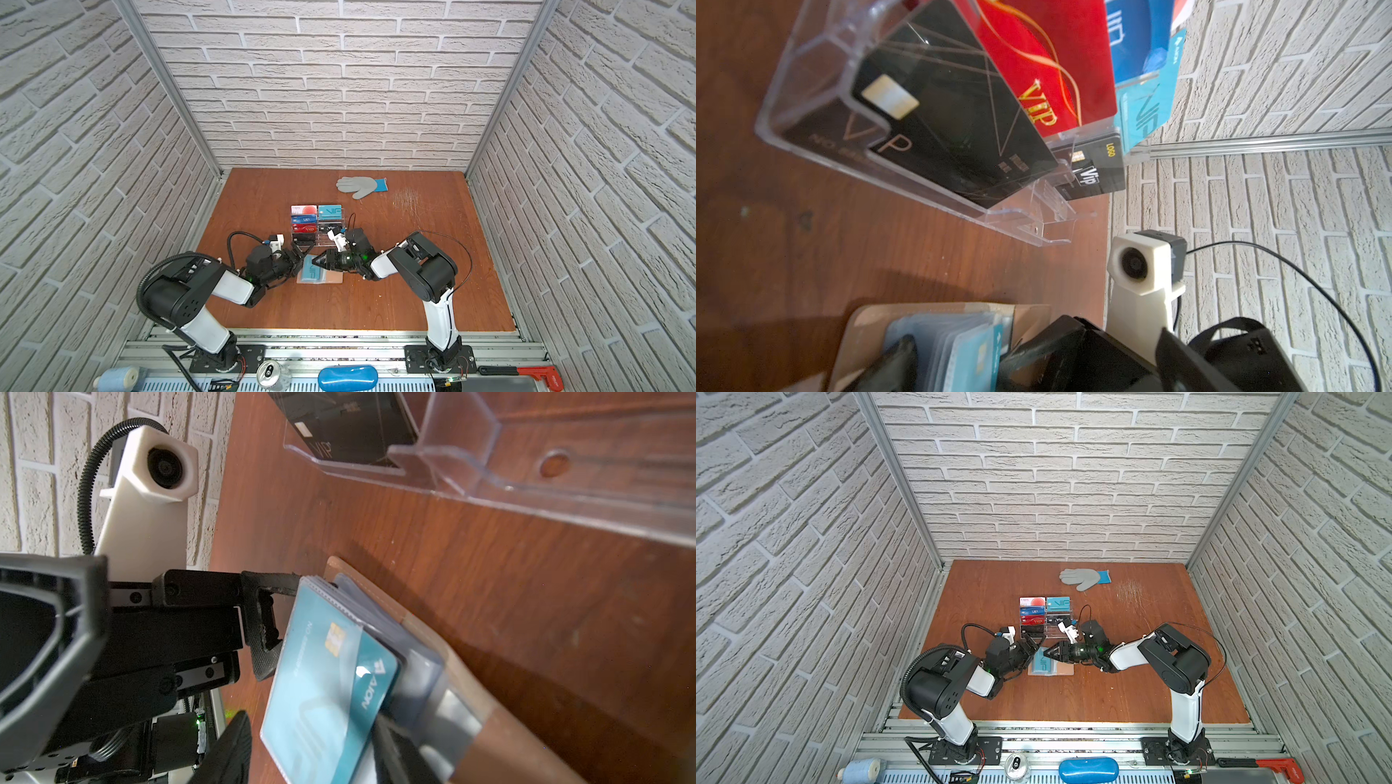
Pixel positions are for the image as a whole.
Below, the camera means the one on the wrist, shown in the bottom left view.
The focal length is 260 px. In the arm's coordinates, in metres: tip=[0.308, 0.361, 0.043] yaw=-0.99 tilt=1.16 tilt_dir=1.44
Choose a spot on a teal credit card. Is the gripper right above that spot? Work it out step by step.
Teal credit card: pixel (316, 690)
Where the gripper would land: (337, 717)
Error right in the picture ≈ -0.012 m
Error up in the picture ≈ 0.008 m
Picture right, in the arm's axes = (cos(yaw), sin(yaw)) = (cos(-0.99), sin(-0.99)) = (0.549, -0.836)
Picture up, in the arm's axes = (-sin(yaw), cos(yaw)) = (0.836, 0.549)
Move = error right × picture right + error up × picture up = -0.012 × (0.549, -0.836) + 0.008 × (0.836, 0.549) = (0.000, 0.014) m
New position = tip + move = (0.308, 0.361) + (0.000, 0.014) = (0.308, 0.375) m
Length of the move = √(0.000² + 0.014²) = 0.014 m
Lined up (within 0.02 m)? 0.014 < 0.02, so yes
